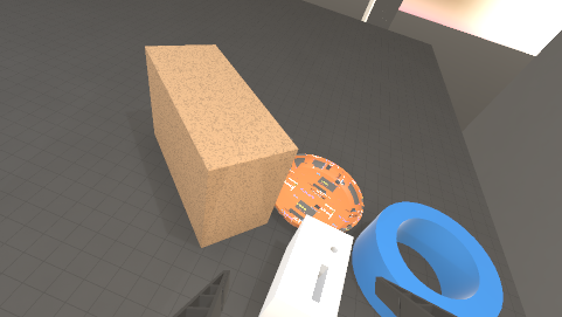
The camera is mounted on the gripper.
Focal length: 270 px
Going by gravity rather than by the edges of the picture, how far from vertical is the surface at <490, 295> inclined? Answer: 90 deg
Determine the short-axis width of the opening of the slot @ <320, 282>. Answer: 6 mm
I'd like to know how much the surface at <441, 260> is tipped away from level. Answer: 90 deg
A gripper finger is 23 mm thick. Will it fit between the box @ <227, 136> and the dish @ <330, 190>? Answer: Nope
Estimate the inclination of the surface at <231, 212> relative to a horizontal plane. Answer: 90 deg
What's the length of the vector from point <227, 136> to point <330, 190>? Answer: 178 mm
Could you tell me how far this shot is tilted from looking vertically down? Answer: 47 deg
